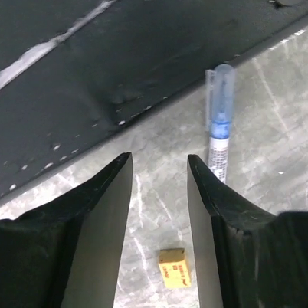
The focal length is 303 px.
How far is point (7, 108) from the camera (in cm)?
18.8
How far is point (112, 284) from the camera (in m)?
0.11
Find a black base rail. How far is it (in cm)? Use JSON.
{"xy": [71, 55], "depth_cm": 16.9}
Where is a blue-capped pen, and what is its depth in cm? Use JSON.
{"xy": [219, 120], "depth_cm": 17.5}
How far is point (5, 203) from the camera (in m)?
0.23
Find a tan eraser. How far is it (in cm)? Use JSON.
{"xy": [174, 268], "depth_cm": 23.8}
